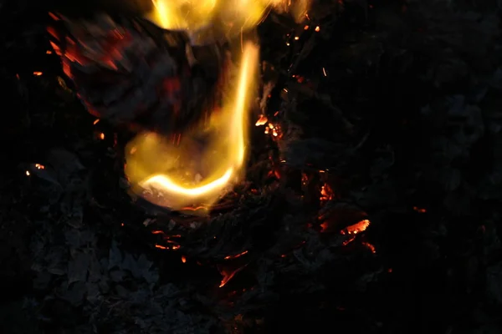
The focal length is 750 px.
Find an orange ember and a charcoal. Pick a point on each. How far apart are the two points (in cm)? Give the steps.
Orange ember: pixel (356, 227), depth ≈ 45.6 cm
Charcoal: pixel (135, 71), depth ≈ 44.7 cm
Offset in the image plane ≈ 16.2 cm
Depth offset = 45.6 − 44.7 = 0.9 cm
Straight-line distance = √(offset in the image plane² + depth offset²) = √(16.2² + 0.9²) = 16.2 cm
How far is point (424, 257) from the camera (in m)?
0.454
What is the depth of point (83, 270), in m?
0.466
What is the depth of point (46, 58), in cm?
45.3
